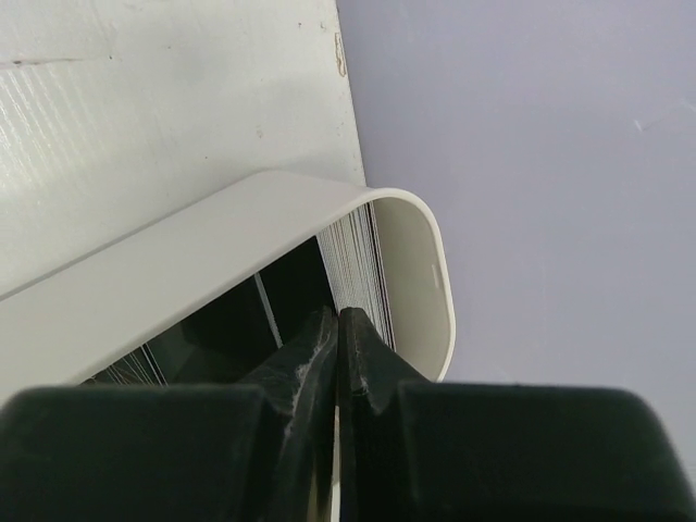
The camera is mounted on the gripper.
Between the point at 276,239 and the upright cards at 353,261, the nearer to the camera turns out to be the point at 276,239.
Along the camera's viewing axis, the point at 57,67 is 139 millimetres out.
The white oblong tray at 218,234 lies at roughly 140 millimetres from the camera.
In this image, the depth of the point at 446,59 is roughly 212 millimetres.
The camera is separated from the point at 530,172 by 206 millimetres.
The distance separating the white oblong tray at 218,234 and the upright cards at 353,261 is roughly 53 millimetres.
